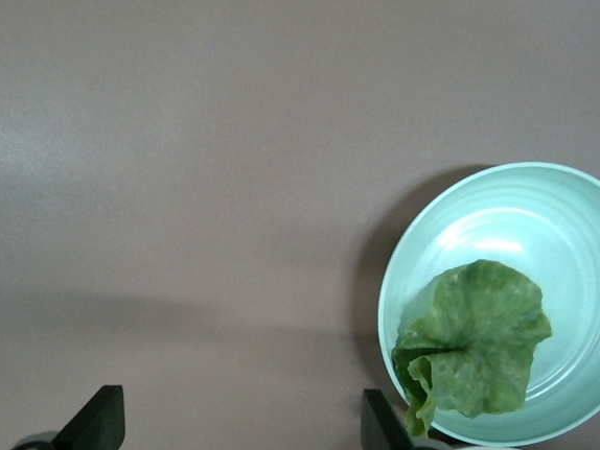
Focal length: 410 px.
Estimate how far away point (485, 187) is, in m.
0.267
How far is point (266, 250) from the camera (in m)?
0.279
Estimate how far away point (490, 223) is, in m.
0.283
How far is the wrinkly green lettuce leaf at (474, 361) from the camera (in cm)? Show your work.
True span ≈ 10.9 cm
Edges: (449, 269), (488, 411)
Span in pixels = sqrt((488 - 449)^2 + (411 - 269)^2) = 147 px
Distance = focal length * true span / span in pixels = 410 * 10.9 / 147 = 30.4 cm
